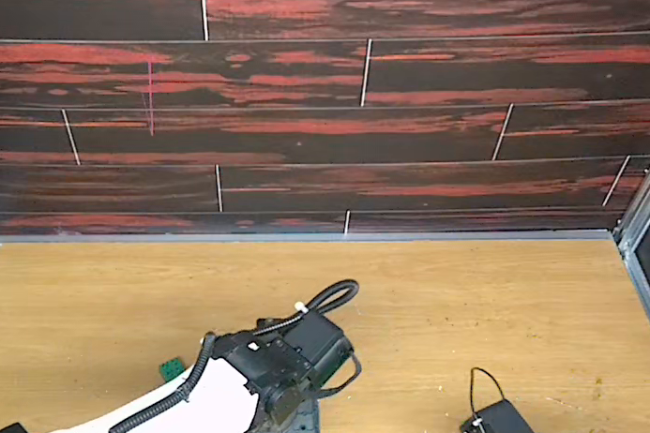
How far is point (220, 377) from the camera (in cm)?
58.5
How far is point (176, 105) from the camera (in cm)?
103.0
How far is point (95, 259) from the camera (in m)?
1.210
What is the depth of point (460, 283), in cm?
116.3
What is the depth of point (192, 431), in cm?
54.9
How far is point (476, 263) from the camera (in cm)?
118.6
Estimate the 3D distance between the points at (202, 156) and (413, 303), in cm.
42.1
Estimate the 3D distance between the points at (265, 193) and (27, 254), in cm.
43.6
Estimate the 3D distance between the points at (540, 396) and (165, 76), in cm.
72.0
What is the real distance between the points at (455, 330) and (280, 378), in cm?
58.3
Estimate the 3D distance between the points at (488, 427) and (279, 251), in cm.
58.2
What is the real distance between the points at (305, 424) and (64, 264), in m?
0.622
